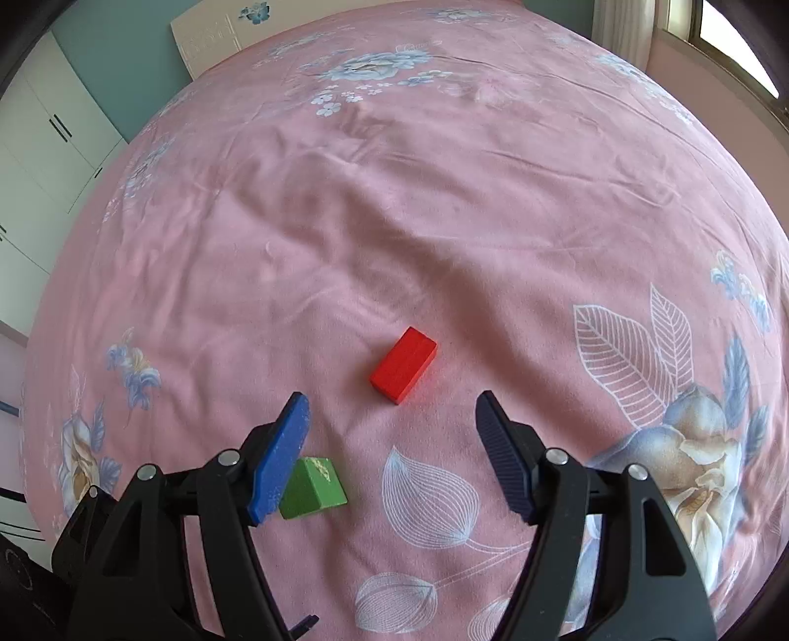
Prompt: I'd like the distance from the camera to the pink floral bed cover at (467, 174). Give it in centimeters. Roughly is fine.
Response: 23 cm

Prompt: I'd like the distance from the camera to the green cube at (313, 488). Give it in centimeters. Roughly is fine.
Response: 14 cm

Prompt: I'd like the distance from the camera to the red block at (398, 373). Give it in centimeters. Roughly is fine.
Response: 16 cm

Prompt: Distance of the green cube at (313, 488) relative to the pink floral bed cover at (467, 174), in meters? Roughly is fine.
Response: 0.25 m

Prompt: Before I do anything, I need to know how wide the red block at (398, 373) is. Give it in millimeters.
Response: 22 mm

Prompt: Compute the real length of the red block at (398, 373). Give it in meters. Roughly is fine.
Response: 0.04 m

